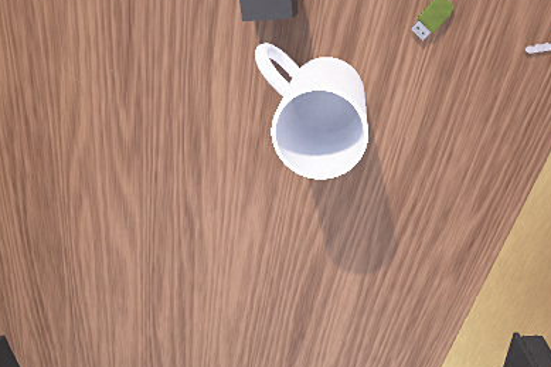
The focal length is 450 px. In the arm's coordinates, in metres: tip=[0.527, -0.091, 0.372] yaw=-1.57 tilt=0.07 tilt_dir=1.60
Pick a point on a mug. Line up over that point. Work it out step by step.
Mug: at (316, 116)
Going straight down, the gripper lands at: (332, 46)
Offset right in the picture ≈ -0.013 m
Offset up in the picture ≈ -0.060 m
Picture right, in the arm's axes = (cos(yaw), sin(yaw)) = (cos(-1.57), sin(-1.57)) = (0.001, -1.000)
Picture up, in the arm's axes = (-sin(yaw), cos(yaw)) = (1.000, 0.001)
Move = offset right × picture right + offset up × picture up = -0.013 × (0.001, -1.000) + (-0.060) × (1.000, 0.001) = (-0.060, 0.013) m
Goal = tip + move = (0.527, -0.091) + (-0.060, 0.013) = (0.467, -0.078) m
Length of the move = √((-0.060)² + 0.013²) = 0.061 m
Lined up to begin with (within 0.02 m)? 0.061 ≥ 0.02, so no
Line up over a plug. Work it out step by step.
Plug: at (432, 16)
Going straight down, the gripper lands at: (332, 46)
Offset right in the picture ≈ 0.081 m
Offset up in the picture ≈ 0.026 m
Picture right, in the arm's axes = (cos(yaw), sin(yaw)) = (cos(-1.57), sin(-1.57)) = (0.001, -1.000)
Picture up, in the arm's axes = (-sin(yaw), cos(yaw)) = (1.000, 0.001)
Move = offset right × picture right + offset up × picture up = 0.081 × (0.001, -1.000) + 0.026 × (1.000, 0.001) = (0.026, -0.081) m
Goal = tip + move = (0.527, -0.091) + (0.026, -0.081) = (0.553, -0.172) m
Length of the move = √(0.026² + (-0.081)²) = 0.085 m
Lined up to begin with (within 0.02 m)? 0.085 ≥ 0.02, so no
